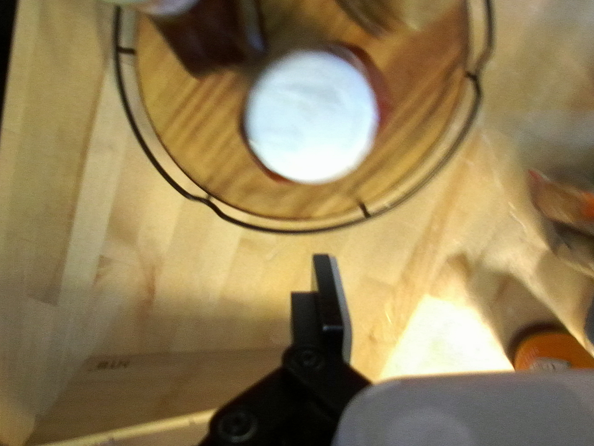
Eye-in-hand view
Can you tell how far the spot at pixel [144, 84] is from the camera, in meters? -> Approximately 0.332 m.
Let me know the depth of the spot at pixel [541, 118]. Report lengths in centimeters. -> Maybe 36.0 cm.
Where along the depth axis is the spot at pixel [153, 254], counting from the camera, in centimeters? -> 40.5 cm.
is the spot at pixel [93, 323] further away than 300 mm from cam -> yes
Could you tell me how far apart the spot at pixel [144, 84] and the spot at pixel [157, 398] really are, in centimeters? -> Estimated: 25.1 cm.
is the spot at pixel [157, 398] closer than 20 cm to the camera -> no
